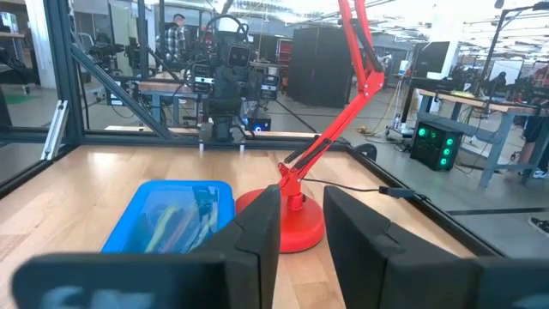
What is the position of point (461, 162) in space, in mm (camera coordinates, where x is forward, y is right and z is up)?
(2885, 1959, -76)

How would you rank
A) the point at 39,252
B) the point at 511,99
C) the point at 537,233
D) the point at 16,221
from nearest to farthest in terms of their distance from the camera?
the point at 39,252 < the point at 16,221 < the point at 537,233 < the point at 511,99

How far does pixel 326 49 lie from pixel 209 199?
398.6 cm

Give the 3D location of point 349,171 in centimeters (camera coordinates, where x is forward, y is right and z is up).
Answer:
(68.6, 18.7, -3.9)

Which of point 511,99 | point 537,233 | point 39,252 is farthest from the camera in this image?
point 511,99

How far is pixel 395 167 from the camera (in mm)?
2767

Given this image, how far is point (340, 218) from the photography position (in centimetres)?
8.4

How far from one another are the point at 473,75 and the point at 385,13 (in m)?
1.410

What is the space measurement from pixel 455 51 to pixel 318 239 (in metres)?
3.696

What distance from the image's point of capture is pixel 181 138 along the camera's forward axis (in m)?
0.732

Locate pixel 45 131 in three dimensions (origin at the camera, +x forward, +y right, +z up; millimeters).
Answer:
(650, -539, 56)

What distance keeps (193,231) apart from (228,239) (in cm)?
32.7

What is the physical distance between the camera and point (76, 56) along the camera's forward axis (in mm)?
602

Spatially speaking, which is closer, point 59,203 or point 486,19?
point 59,203

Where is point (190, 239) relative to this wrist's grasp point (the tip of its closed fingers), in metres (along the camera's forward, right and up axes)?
(0.247, -0.118, -0.089)

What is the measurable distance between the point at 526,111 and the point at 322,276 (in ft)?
8.446

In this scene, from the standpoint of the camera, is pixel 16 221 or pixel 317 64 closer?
pixel 16 221

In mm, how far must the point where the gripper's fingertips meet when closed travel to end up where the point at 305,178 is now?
517

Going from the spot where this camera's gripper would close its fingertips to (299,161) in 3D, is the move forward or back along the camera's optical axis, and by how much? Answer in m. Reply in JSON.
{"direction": "forward", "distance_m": 0.291}

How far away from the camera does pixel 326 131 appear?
15.92 inches

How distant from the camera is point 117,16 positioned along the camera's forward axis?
2802mm

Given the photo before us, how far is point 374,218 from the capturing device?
7.6 centimetres

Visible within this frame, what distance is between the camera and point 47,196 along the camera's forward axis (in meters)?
0.449

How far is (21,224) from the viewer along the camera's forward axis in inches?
14.80

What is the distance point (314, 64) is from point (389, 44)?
3.448ft

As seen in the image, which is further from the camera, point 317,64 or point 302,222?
point 317,64

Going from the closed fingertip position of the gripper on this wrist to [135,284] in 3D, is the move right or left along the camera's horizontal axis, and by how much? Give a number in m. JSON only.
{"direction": "left", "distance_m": 0.029}
